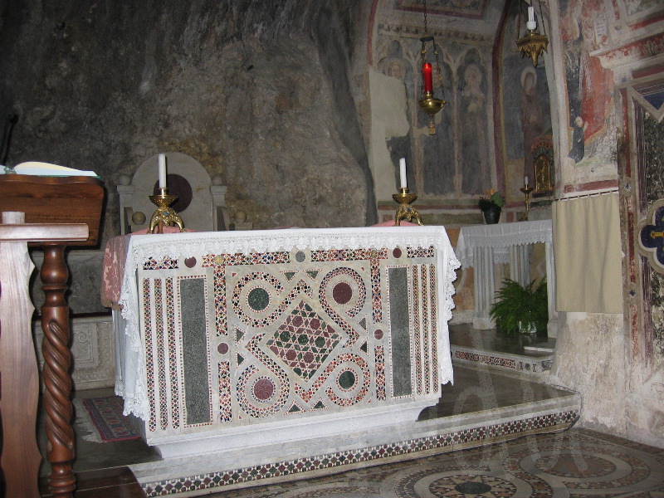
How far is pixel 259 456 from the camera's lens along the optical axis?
3.66m

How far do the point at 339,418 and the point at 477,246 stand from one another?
174 inches

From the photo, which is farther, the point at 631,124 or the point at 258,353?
the point at 631,124

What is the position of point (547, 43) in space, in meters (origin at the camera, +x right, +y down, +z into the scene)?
(1.78, -1.70, 5.12)

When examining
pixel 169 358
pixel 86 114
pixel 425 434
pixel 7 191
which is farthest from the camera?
pixel 86 114

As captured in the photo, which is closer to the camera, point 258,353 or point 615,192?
point 258,353

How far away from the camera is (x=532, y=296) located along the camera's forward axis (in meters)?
7.24

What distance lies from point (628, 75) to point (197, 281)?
331 centimetres

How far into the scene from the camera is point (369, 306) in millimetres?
3898

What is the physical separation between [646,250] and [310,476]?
2727mm

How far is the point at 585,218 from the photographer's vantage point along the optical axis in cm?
473

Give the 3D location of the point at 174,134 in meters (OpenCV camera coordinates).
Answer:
(-2.30, -1.67, 9.05)

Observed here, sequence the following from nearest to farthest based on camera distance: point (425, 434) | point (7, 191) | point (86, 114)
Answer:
point (7, 191) < point (425, 434) < point (86, 114)

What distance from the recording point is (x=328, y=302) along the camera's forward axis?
380 centimetres

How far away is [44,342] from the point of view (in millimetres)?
1877

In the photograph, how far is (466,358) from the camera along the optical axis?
6.40m

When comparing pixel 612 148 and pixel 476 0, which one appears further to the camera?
pixel 476 0

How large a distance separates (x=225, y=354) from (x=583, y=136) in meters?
3.18

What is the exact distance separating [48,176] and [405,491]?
2595mm

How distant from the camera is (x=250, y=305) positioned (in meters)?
3.62

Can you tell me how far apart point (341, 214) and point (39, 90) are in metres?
4.37

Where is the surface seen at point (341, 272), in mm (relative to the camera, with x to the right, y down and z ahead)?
(59, 147, 3846)

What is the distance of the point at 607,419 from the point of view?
178 inches
